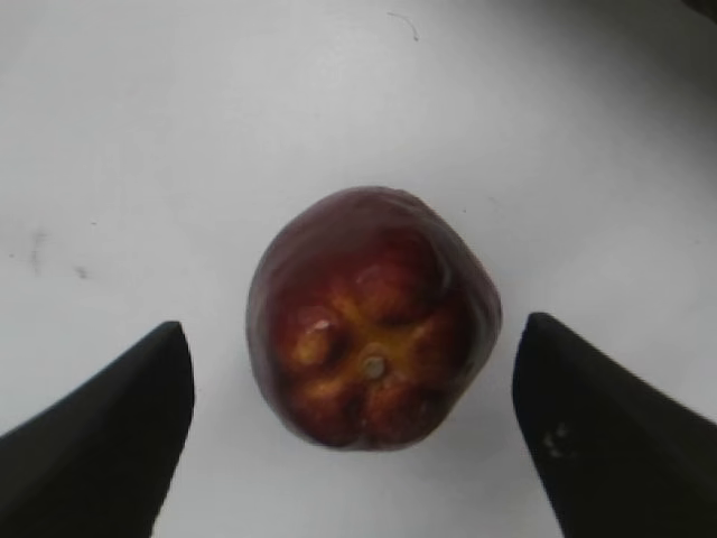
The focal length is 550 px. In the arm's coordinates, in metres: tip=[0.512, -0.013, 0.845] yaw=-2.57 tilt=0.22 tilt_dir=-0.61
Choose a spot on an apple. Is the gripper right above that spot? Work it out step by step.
Apple: pixel (372, 315)
Going straight down, the gripper lands at: (355, 364)
Error right in the picture ≈ 0.004 m
Error up in the picture ≈ 0.014 m
Picture right, in the arm's axes = (cos(yaw), sin(yaw)) = (cos(-2.57), sin(-2.57)) = (-0.841, -0.541)
Picture up, in the arm's axes = (-sin(yaw), cos(yaw)) = (0.541, -0.841)
Move = error right · picture right + error up · picture up = 0.004 · (-0.841, -0.541) + 0.014 · (0.541, -0.841) = (0.004, -0.014) m
Target = tip + move = (0.512, -0.013) + (0.004, -0.014) = (0.516, -0.027) m
Length of the move = √(0.004² + (-0.014)²) = 0.015 m
Lined up (within 0.02 m)? 0.015 < 0.02, so yes
